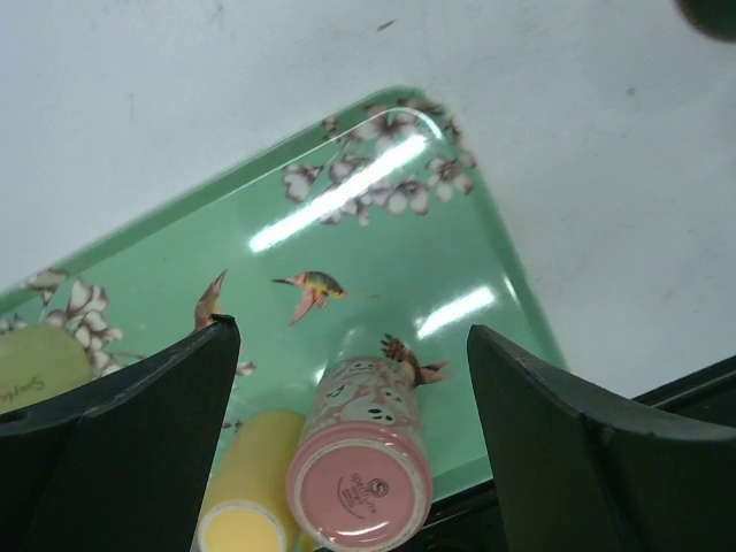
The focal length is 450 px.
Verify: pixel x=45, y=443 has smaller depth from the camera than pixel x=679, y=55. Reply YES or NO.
YES

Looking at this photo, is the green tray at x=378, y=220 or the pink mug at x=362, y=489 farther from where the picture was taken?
the green tray

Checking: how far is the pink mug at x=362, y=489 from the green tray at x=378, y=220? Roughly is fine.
7 inches

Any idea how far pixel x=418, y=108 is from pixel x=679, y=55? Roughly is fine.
7 inches

